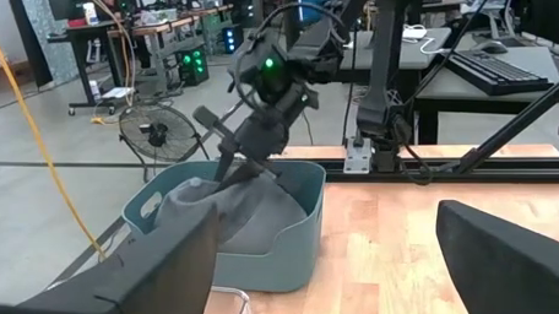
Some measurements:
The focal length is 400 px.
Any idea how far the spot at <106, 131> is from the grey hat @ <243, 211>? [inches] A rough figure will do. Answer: About 147 inches apart.
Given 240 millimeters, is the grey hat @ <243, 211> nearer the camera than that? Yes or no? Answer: no
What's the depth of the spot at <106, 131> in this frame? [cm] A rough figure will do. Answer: It's roughly 389 centimeters from the lens.
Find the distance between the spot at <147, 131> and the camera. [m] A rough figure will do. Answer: About 2.76 meters from the camera.
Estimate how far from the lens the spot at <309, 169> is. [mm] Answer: Roughly 616 millimeters.
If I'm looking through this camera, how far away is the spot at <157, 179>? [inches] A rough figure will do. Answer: Approximately 25 inches.
